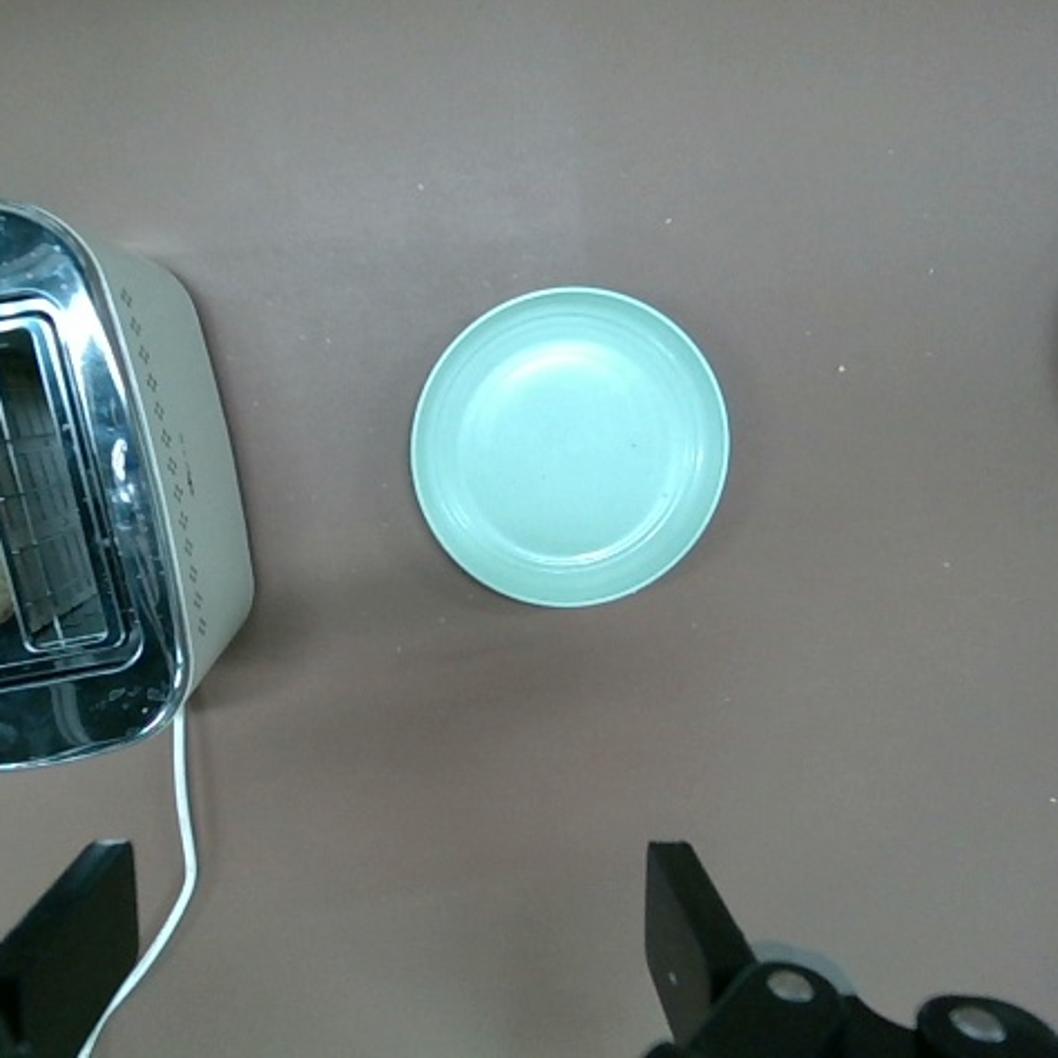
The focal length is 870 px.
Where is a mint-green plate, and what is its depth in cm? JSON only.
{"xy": [568, 427], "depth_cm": 55.2}
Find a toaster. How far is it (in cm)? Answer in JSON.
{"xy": [56, 353], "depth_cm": 36.4}
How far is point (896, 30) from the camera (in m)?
0.527
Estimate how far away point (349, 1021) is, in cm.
62.6
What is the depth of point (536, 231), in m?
0.539
